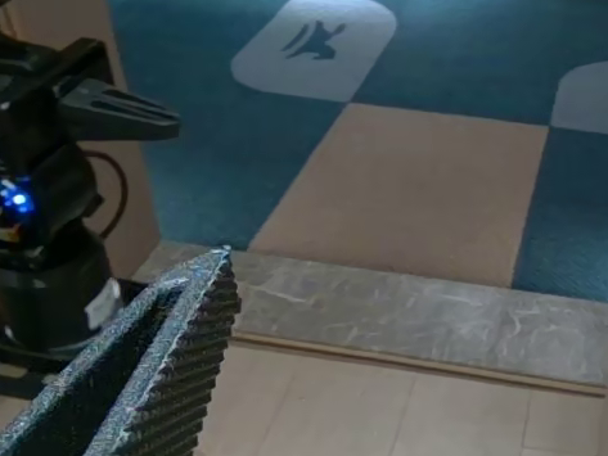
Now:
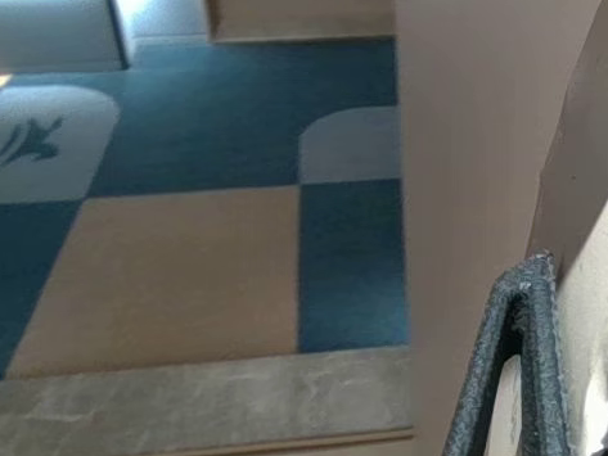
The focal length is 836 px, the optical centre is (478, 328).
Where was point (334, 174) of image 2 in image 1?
[586, 122]
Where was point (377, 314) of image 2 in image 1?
[596, 268]
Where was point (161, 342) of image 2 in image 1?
[387, 249]
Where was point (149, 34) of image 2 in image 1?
out of view
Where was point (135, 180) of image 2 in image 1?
[398, 94]
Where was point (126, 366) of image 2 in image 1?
[352, 264]
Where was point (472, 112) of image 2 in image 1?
out of view
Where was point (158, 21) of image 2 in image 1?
out of view
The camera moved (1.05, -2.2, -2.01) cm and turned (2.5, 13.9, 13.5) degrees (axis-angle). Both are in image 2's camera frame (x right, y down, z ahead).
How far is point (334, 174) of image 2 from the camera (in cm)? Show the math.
Same point in image 1: (586, 122)
Lens distortion: small
With the camera's turn undone = (586, 122) rotated by (-2.5, -13.9, -13.5) degrees = (337, 164)
Shift in y = 164 − 174 = -10 px
Pixels from centre = 164 − 328 = -164 px
Depth = (focal length × move down − pixels from centre × move ahead) ÷ shift = (836 × (-2.2) − (-164) × (-2.01)) ÷ (-10) = (-1839.2 − 329.64) ÷ (-10) = -2168.84 ÷ (-10) = 216.9 cm
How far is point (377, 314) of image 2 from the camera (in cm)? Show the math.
Same point in image 1: (596, 268)
Lens distortion: small
With the camera's turn undone = (596, 268) rotated by (-2.5, -13.9, -13.5) degrees = (381, 303)
Shift in y = 303 − 314 = -11 px
Pixels from centre = 303 − 328 = -25 px
Depth = (focal length × move down − pixels from centre × move ahead) ÷ shift = (836 × (-2.2) − (-25) × (-2.01)) ÷ (-11) = (-1839.2 − 50.25) ÷ (-11) = -1889.45 ÷ (-11) = 171.8 cm
